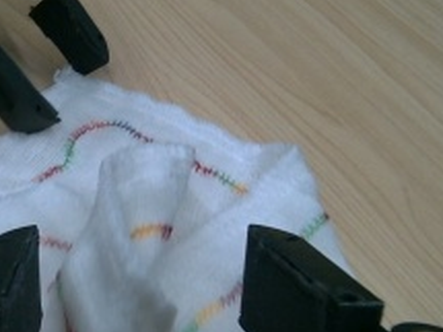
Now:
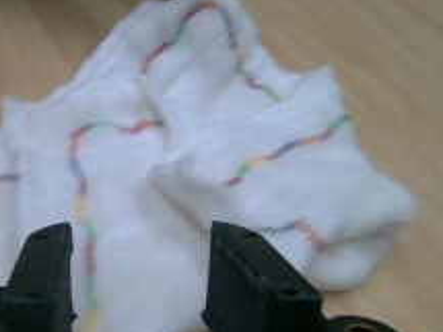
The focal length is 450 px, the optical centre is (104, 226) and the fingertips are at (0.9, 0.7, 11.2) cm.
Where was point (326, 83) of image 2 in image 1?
[295, 173]
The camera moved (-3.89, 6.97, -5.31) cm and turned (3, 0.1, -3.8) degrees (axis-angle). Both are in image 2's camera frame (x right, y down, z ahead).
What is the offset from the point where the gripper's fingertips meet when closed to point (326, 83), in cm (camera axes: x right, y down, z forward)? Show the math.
Match in image 1: (295, 173)
Lens distortion: small
Corrected for the turn = (295, 173) rotated by (-3, -0.1, 3.8) degrees = (296, 209)
Parallax in y = 209 - 83 = 126 px
Pixels from centre = 209 - 226 = -17 px
Depth = (focal length · move down - pixels from centre · move ahead) / parallax = (450 · 6.97 - (-17) · (-5.31)) / 126 = (3136.5 - 90.27) / 126 = 3046.23 / 126 = 24.2 cm
Right of the camera ≈ 12.1 cm
Down from the camera ≈ -7.8 cm
Offset = (right, down, depth) - fingertips = (12.1, -7.8, 24.2) - (0.9, 0.7, 11.2) = (11.2, -8.5, 13.0) cm
Between the fingers? no
